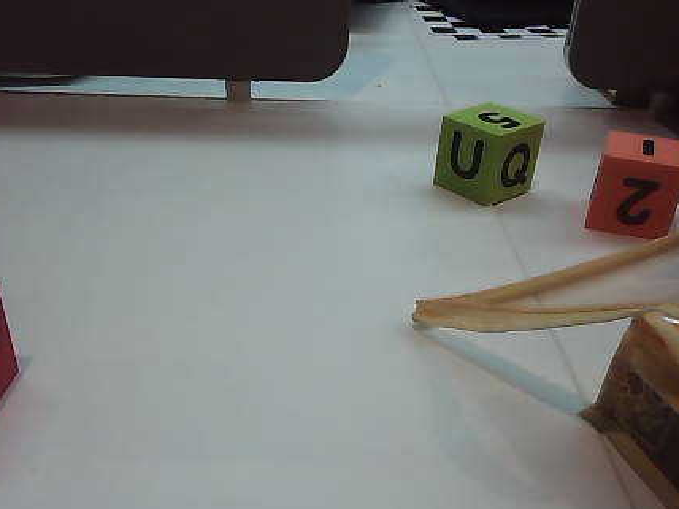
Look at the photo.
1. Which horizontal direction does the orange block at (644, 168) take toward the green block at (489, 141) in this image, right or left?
left
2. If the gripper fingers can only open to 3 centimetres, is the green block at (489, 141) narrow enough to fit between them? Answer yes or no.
no
